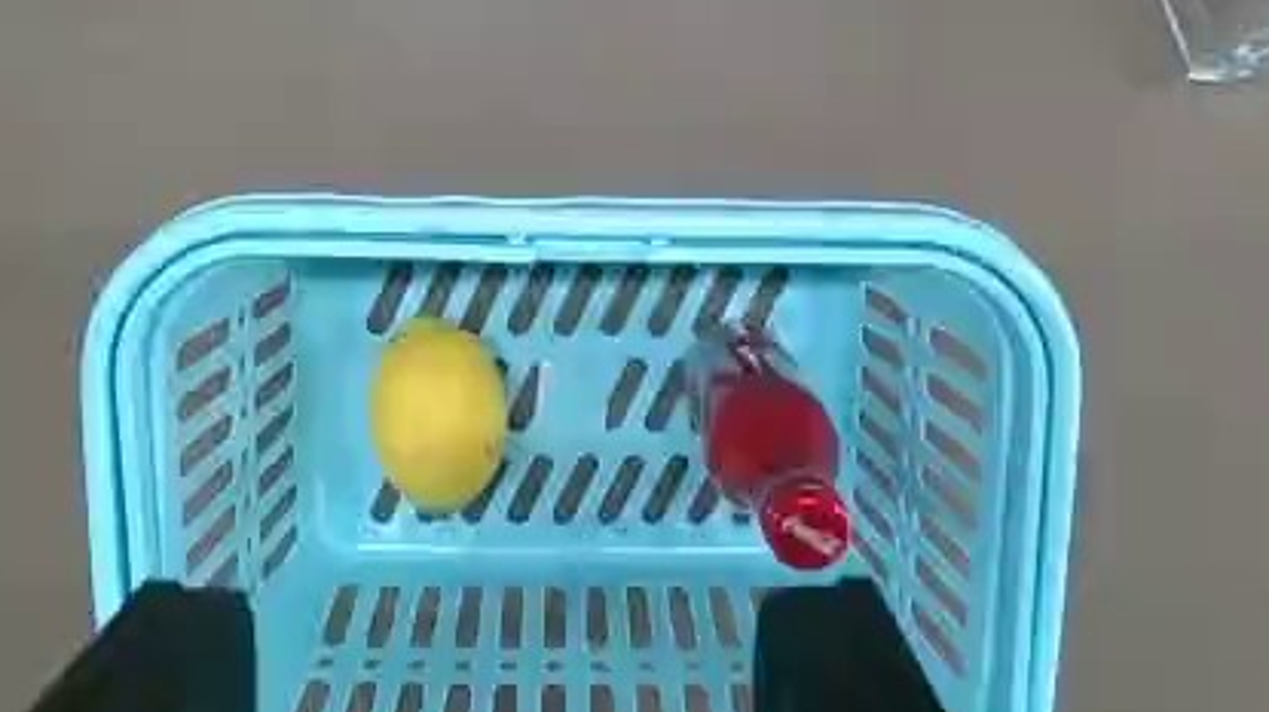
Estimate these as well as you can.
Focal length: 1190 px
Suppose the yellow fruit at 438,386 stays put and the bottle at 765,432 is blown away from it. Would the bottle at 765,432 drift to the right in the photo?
yes
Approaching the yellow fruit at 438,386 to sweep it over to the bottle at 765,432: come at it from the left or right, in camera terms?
left
